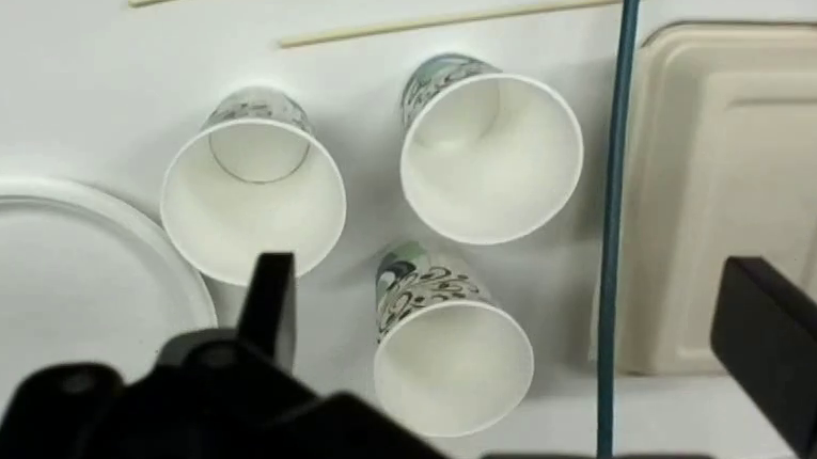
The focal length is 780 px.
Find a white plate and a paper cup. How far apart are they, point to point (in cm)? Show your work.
White plate: at (20, 277), depth ≈ 49.9 cm
Paper cup: at (452, 357), depth ≈ 46.3 cm
Difference in the image plane ≈ 27.4 cm
Depth difference = 49.9 - 46.3 = 3.6 cm
Total distance = √(difference in the image plane² + depth difference²) = √(27.4² + 3.6²) = 27.6 cm
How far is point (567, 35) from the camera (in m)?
0.467
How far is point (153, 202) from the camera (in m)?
0.488
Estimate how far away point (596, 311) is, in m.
0.528
